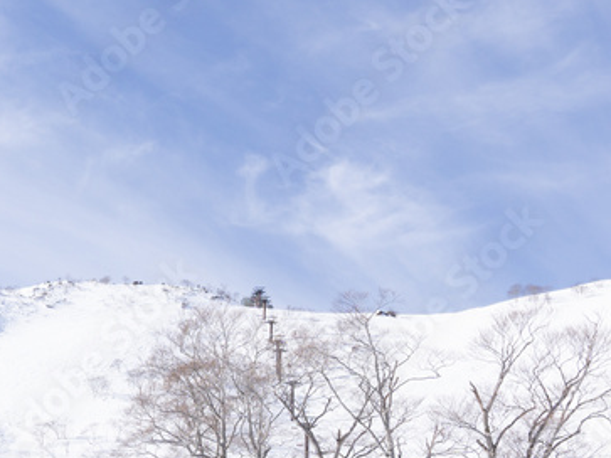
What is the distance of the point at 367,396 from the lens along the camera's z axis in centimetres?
2554

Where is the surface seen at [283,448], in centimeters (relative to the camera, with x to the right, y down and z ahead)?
(-188, 1878, 7069)

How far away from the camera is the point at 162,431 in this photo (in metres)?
32.8

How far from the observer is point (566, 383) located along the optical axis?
23.8 m

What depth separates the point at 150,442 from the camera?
3197 centimetres

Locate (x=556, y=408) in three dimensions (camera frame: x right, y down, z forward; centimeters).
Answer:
(700, 511, 2393)

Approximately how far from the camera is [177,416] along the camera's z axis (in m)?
34.4

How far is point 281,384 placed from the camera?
30.2m

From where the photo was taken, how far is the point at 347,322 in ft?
94.0

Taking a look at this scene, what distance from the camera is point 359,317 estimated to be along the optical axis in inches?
1102

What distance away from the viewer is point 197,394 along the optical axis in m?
30.9

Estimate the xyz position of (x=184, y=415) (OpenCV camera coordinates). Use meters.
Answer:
(-4.60, 7.10, 31.48)
